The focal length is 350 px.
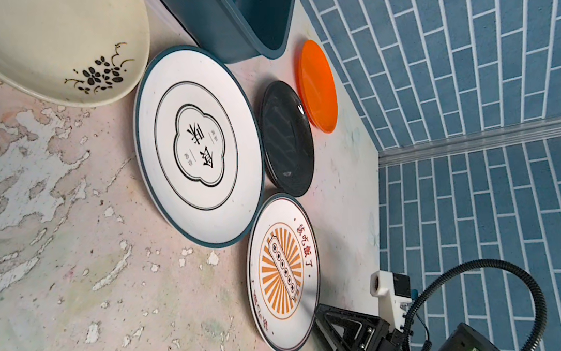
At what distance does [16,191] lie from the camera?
19.9 centimetres

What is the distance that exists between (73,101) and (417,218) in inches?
35.18

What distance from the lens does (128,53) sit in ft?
0.902

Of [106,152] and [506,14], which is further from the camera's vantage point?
[506,14]

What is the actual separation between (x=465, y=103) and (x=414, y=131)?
14.0cm

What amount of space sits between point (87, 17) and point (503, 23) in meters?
0.714

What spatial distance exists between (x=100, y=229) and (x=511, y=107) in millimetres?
938

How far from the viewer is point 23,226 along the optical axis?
0.198 metres

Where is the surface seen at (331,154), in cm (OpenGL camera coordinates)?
(9.4, 3.4, -67.0)

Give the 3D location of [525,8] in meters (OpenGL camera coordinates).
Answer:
(0.431, 0.274, -0.651)

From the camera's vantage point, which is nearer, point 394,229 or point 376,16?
point 376,16

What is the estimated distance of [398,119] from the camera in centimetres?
94.2

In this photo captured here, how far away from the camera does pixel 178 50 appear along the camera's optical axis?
318 mm

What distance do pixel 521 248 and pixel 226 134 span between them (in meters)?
0.757

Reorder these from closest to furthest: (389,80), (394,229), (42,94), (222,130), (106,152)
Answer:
(42,94) < (106,152) < (222,130) < (389,80) < (394,229)

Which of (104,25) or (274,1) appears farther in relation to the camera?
(274,1)

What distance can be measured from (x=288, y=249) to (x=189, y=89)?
242 mm

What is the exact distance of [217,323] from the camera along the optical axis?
13.12 inches

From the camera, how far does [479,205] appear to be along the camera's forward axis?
0.888 m

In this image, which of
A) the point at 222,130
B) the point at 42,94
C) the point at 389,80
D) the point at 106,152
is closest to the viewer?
the point at 42,94

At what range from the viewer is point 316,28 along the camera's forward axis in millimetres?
726

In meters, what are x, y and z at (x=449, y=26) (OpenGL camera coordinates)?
(0.321, 0.264, -0.696)

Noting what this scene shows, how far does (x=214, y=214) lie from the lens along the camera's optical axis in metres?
0.347
